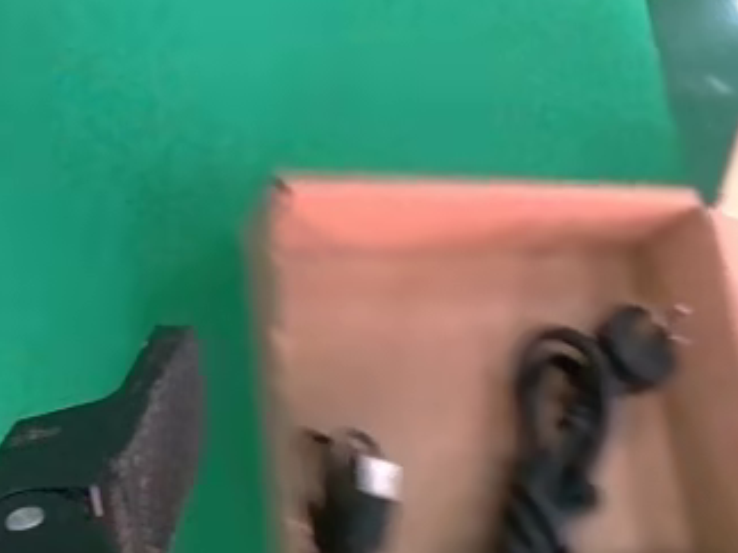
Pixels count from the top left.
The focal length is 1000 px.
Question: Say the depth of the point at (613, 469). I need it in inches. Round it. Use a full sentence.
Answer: From the viewpoint of this photo, the point at (613, 469) is 15 inches away.

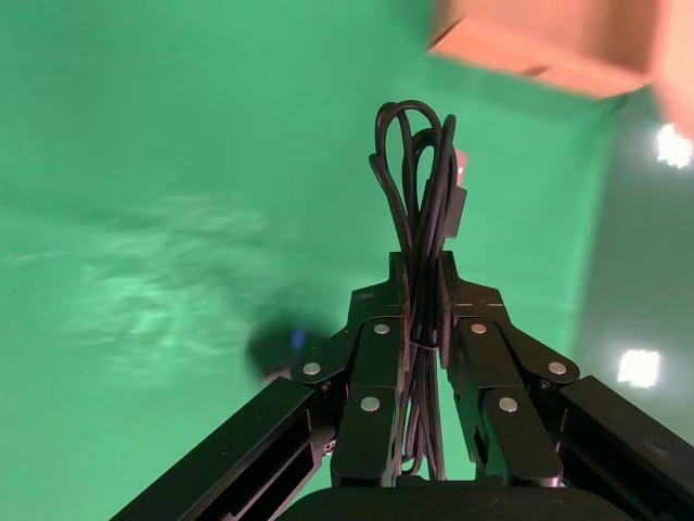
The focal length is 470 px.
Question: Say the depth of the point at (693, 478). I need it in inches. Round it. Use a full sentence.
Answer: From the viewpoint of this photo, the point at (693, 478) is 3 inches away.

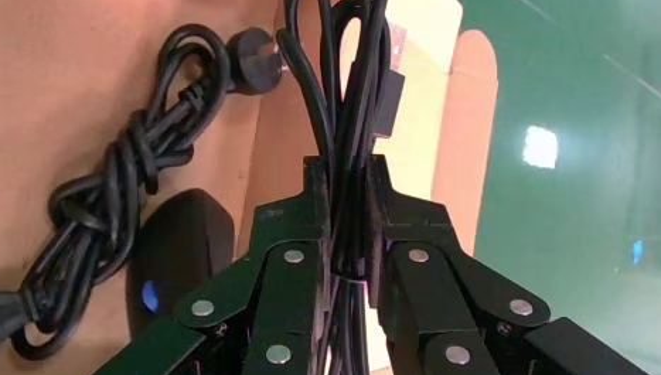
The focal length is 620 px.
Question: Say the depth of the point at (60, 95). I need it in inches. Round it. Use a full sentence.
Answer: From the viewpoint of this photo, the point at (60, 95) is 11 inches away.

